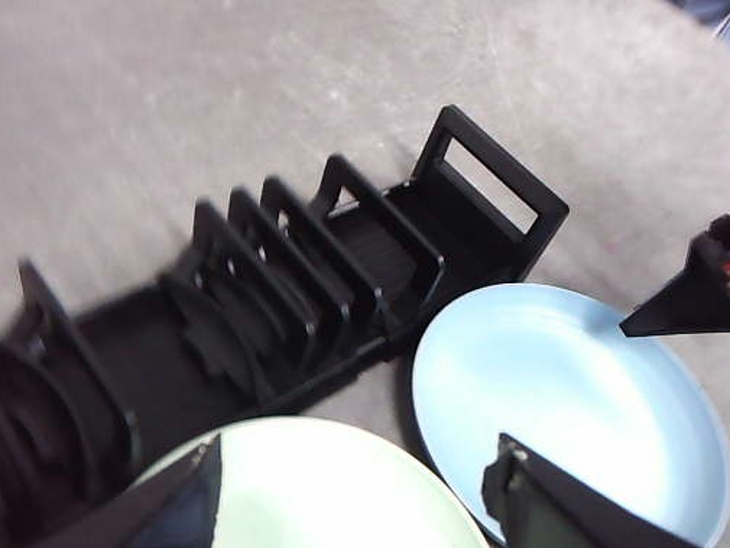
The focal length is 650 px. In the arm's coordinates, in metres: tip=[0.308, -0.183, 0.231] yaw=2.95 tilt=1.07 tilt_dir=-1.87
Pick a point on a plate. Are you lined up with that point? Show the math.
Plate: at (537, 363)
Spot straight below the gripper: below the image
Error right in the image: about 0.163 m
Error up in the image: about 0.203 m
Image right, in the arm's axes = (cos(yaw), sin(yaw)) = (cos(2.95), sin(2.95)) = (-0.982, 0.190)
Image up, in the arm's axes = (-sin(yaw), cos(yaw)) = (-0.190, -0.982)
Move = error right * image right + error up * image up = 0.163 * (-0.982, 0.190) + 0.203 * (-0.190, -0.982) = (-0.199, -0.168) m
Goal = tip + move = (0.308, -0.183) + (-0.199, -0.168) = (0.109, -0.351) m
Length of the move = sqrt((-0.199)^2 + (-0.168)^2) = 0.260 m
Lined up (within 0.02 m)? 0.260 >= 0.02, so no
